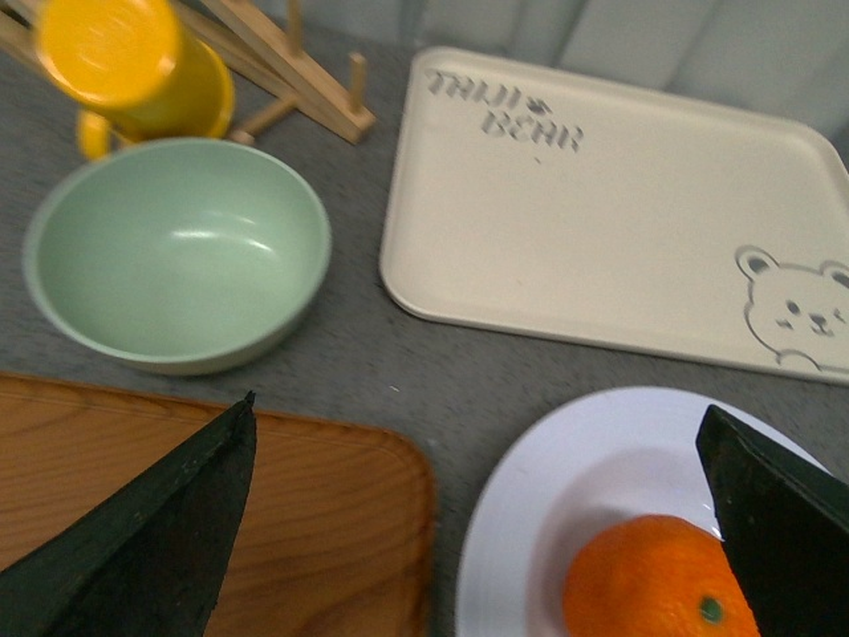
Question: For a person standing where the camera is and facing the same way, which hand, right or left, is nearer to the plate near x=608, y=458?
Answer: right

Question: If this photo were mirrored side-to-side, on which side of centre would the plate near x=608, y=458 be: left or right?
Answer: left

